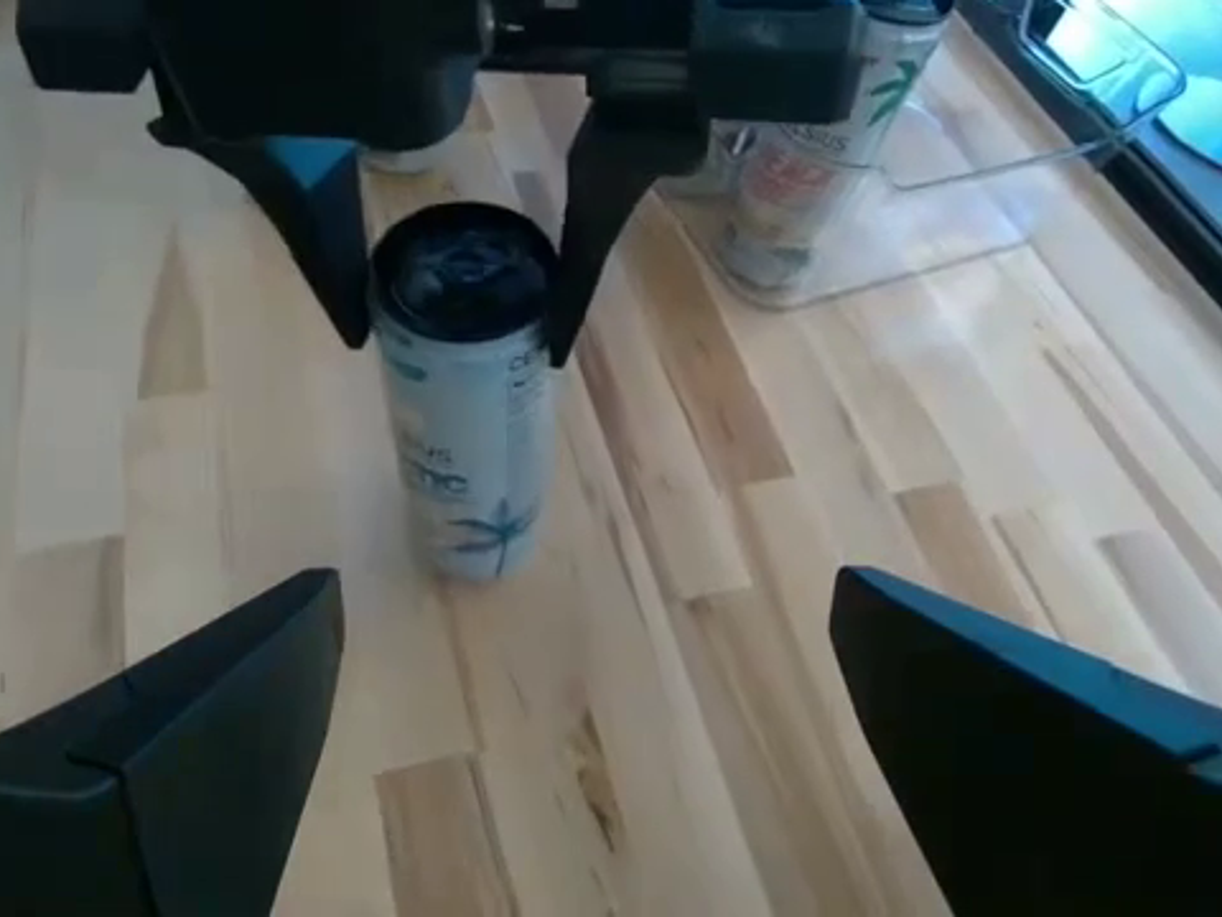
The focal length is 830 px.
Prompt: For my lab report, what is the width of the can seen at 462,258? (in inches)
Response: 2.0 in

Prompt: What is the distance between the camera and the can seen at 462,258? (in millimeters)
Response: 234 mm

